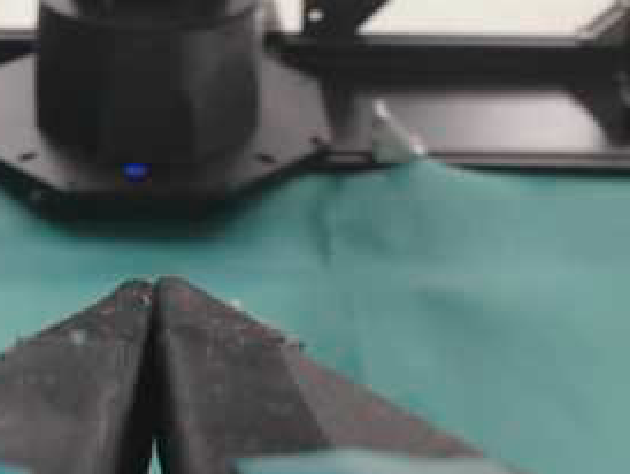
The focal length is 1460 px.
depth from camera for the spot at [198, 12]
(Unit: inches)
30.4 inches

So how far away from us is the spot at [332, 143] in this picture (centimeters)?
81.7 centimeters

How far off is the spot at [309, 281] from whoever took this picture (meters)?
0.711 meters

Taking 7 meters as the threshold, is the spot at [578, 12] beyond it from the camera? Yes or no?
no

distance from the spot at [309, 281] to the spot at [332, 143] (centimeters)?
13.0 centimeters

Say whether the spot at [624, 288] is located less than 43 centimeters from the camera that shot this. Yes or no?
no

